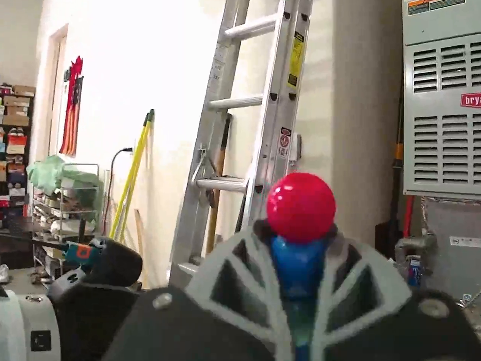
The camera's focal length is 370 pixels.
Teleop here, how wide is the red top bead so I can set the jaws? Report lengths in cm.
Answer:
2.0 centimeters.
